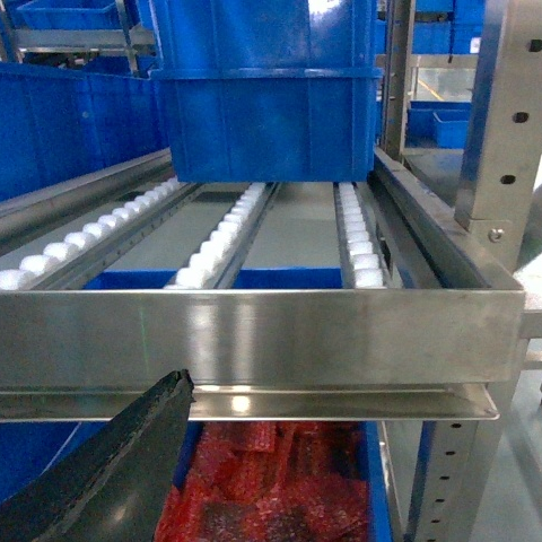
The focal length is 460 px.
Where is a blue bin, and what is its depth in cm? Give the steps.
Pixel: (202, 34)
Edges: (157, 35), (373, 35)
Apparent span = 373 - 157 = 216 px
Actual span: about 30.8 cm
Depth = focal length * actual span / apparent span = 460 * 30.8 / 216 = 65.6 cm
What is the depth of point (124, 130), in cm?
85.3
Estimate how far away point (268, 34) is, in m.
0.647
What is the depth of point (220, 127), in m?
0.701
